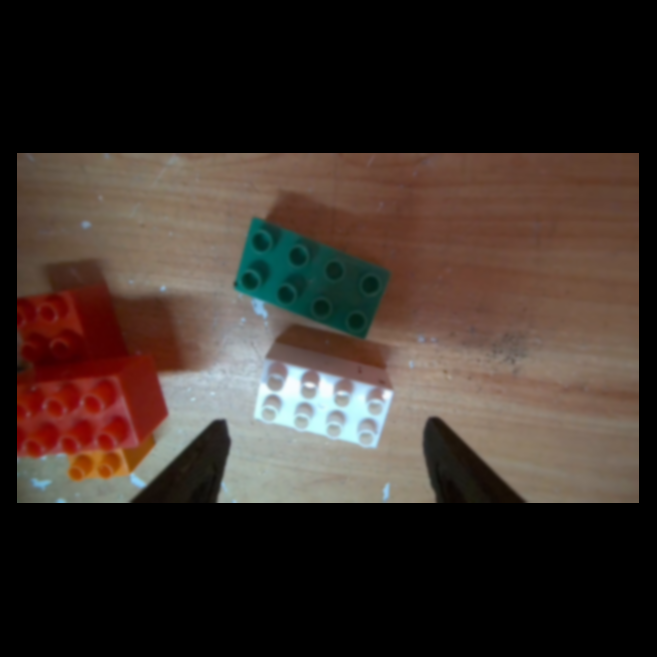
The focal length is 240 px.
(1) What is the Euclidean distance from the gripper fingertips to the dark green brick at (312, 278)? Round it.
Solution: 6 cm
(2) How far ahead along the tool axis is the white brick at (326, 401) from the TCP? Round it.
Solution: 2 cm
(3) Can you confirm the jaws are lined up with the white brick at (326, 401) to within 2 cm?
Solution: Yes
